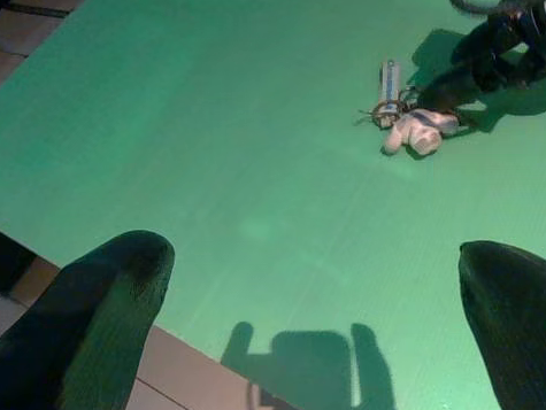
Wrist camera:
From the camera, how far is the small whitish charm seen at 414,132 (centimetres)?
Around 34.2cm

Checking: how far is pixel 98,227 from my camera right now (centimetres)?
Around 37.7cm

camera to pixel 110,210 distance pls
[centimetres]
Around 38.4cm

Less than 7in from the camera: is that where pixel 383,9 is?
No

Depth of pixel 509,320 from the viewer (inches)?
Around 3.1in

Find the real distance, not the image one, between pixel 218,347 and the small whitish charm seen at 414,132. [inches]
Around 8.1in

